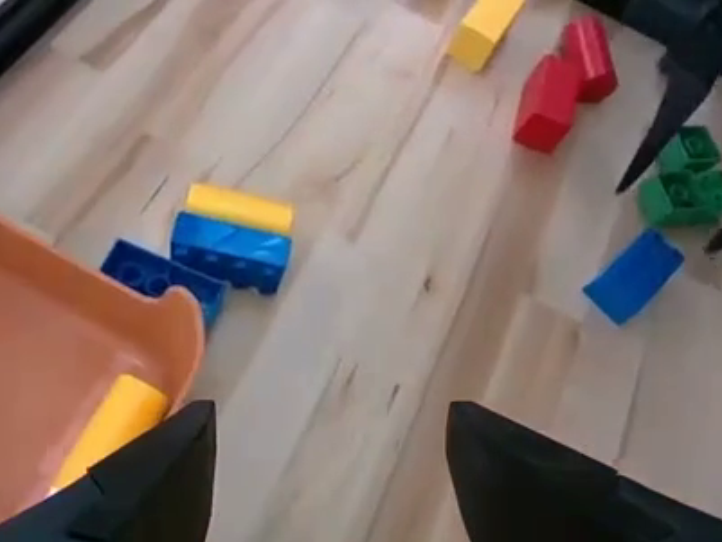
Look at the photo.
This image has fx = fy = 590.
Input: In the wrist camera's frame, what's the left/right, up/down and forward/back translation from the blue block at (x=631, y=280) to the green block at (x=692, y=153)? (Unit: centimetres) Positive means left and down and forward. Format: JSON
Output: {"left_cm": -7.5, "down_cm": -9.6, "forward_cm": 4.9}
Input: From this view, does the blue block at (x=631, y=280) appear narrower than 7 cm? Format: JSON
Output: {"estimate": true}
